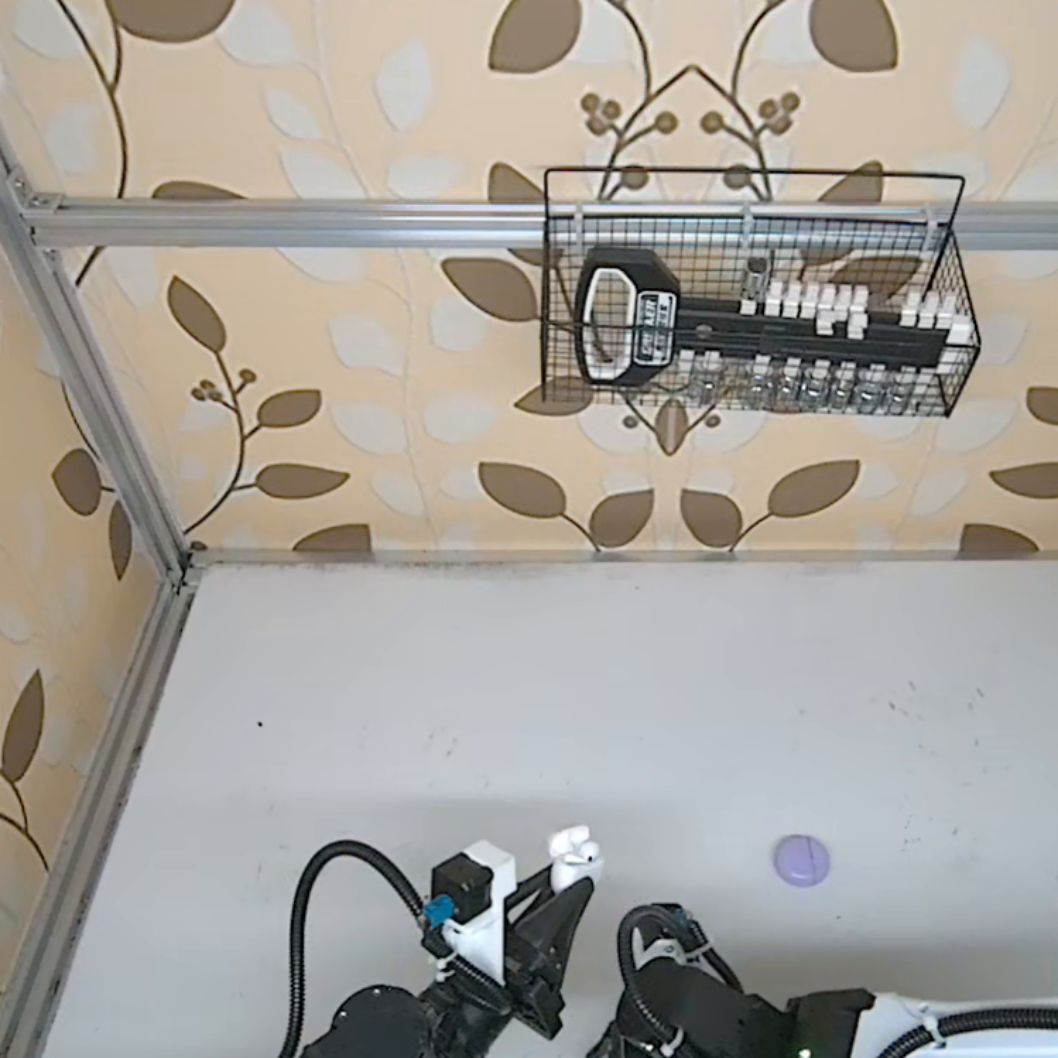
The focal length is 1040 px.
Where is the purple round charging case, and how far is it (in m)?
(804, 860), 0.964 m
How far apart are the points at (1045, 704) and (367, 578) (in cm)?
76.6
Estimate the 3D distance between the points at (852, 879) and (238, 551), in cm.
81.4
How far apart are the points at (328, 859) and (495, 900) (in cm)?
11.9
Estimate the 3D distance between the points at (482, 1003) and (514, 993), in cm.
2.1
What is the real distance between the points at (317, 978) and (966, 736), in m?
0.690
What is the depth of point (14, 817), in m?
0.969
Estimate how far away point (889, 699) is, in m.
1.096
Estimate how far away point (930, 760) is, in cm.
105.3
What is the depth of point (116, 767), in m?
1.086
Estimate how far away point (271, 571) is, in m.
1.225
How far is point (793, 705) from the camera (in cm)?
108.6
